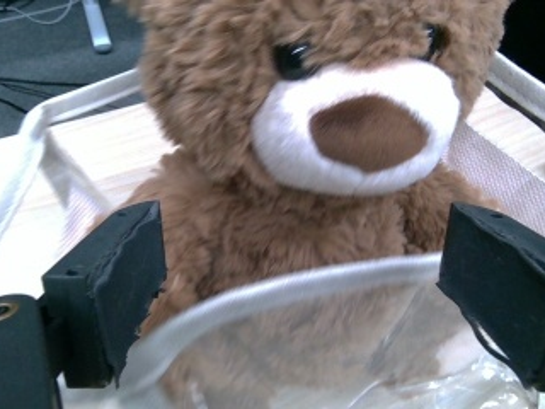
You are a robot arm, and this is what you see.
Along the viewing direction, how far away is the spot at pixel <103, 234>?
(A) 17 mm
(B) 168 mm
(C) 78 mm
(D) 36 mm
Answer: C
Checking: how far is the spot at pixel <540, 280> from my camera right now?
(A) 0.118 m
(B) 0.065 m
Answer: B
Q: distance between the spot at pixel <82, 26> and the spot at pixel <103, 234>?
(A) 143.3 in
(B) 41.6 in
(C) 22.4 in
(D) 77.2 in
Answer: D
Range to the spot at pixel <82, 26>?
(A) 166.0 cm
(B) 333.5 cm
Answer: A
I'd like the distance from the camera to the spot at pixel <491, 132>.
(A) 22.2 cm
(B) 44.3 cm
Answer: B
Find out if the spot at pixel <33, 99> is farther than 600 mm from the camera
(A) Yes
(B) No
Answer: A
